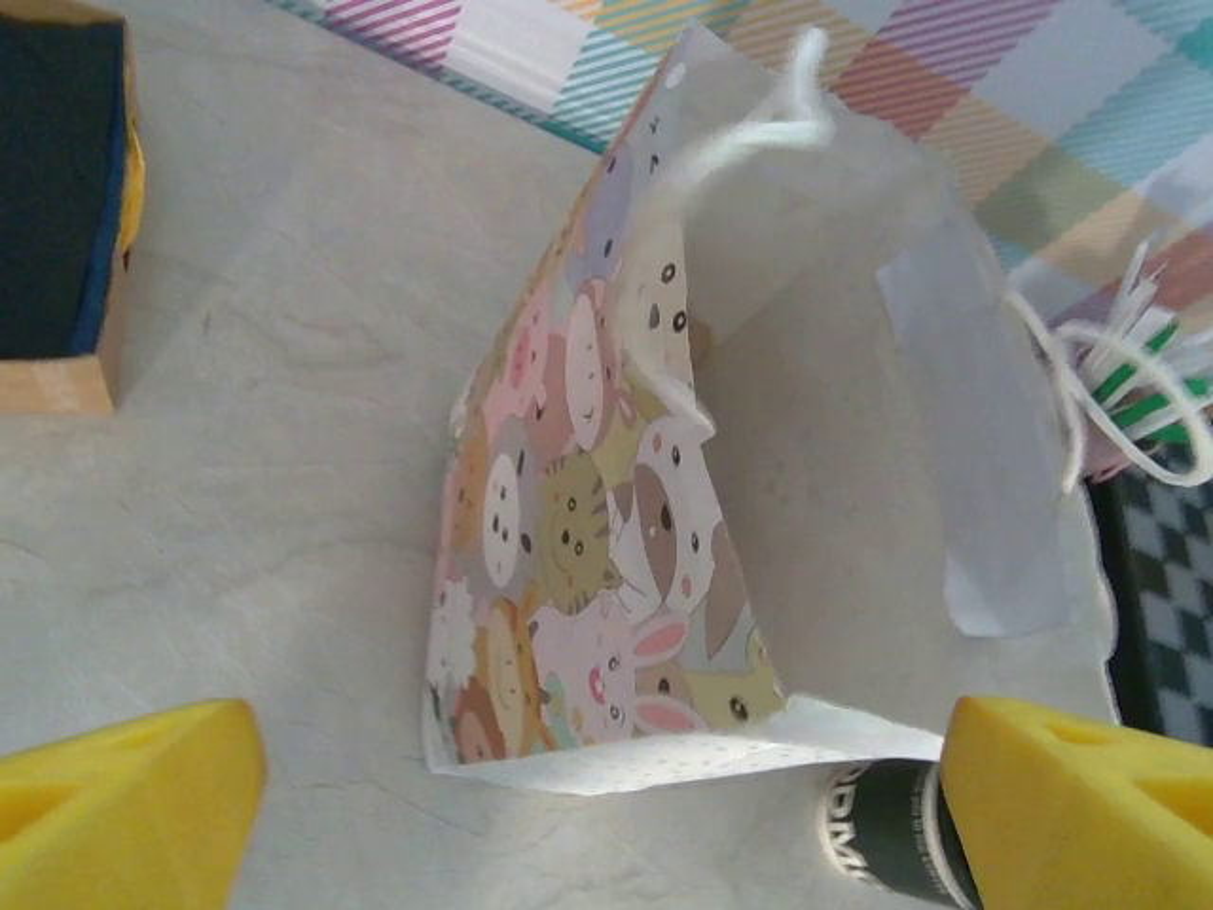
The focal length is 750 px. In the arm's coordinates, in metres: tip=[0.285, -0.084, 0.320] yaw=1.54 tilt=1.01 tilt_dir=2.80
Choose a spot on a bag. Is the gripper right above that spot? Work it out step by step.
Bag: pixel (607, 550)
Going straight down, the gripper lands at: (300, 817)
Gap right in the picture ≈ 0.046 m
Gap up in the picture ≈ 0.062 m
Picture right, in the arm's axes = (cos(yaw), sin(yaw)) = (cos(1.54), sin(1.54)) = (0.031, 1.000)
Picture up, in the arm's axes = (-sin(yaw), cos(yaw)) = (-1.000, 0.031)
Move = gap right × picture right + gap up × picture up = 0.046 × (0.031, 1.000) + 0.062 × (-1.000, 0.031) = (-0.061, 0.048) m
Goal = tip + move = (0.285, -0.084) + (-0.061, 0.048) = (0.224, -0.036) m
Distance to move = √((-0.061)² + 0.048²) = 0.078 m
Lined up (within 0.02 m)? 0.078 ≥ 0.02, so no
